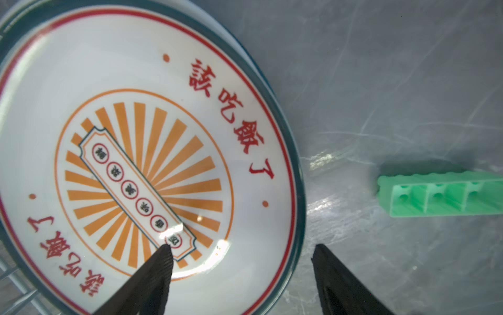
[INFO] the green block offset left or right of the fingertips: Right by 12 cm
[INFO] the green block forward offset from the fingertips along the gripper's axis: 2 cm
